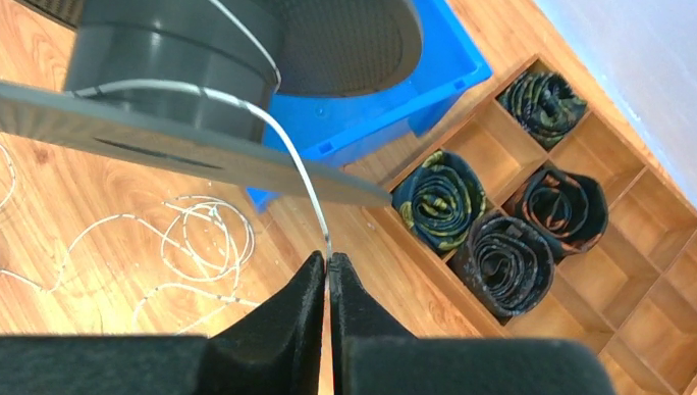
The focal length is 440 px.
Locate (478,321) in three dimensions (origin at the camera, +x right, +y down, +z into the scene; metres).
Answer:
(0.127, 0.121, 0.426)

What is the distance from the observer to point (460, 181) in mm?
433

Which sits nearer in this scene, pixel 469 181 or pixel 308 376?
pixel 308 376

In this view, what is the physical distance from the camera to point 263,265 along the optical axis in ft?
1.42

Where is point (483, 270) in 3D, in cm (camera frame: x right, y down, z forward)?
(13.4, 7.3, 43.5)

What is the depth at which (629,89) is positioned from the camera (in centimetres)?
53.6

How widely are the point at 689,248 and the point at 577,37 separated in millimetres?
286

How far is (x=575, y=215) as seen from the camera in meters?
0.44

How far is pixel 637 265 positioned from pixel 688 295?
0.287 feet

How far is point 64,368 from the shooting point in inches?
1.25

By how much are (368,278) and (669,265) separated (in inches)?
12.34

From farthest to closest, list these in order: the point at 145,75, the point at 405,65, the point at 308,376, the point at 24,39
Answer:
the point at 24,39 → the point at 405,65 → the point at 145,75 → the point at 308,376

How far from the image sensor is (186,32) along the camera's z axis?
153 millimetres

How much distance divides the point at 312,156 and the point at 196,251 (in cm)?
16.5

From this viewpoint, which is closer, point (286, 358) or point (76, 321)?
point (286, 358)

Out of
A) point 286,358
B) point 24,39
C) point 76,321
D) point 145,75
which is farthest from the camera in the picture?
point 24,39

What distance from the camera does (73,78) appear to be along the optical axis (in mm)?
157

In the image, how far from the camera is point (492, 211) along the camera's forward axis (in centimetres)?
43.0

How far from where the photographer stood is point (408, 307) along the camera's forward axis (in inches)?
17.48

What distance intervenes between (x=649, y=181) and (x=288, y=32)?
47.1 centimetres

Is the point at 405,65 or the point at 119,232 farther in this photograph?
the point at 119,232

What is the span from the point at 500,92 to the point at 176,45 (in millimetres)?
391

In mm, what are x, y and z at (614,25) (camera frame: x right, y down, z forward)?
(311, -201, 511)
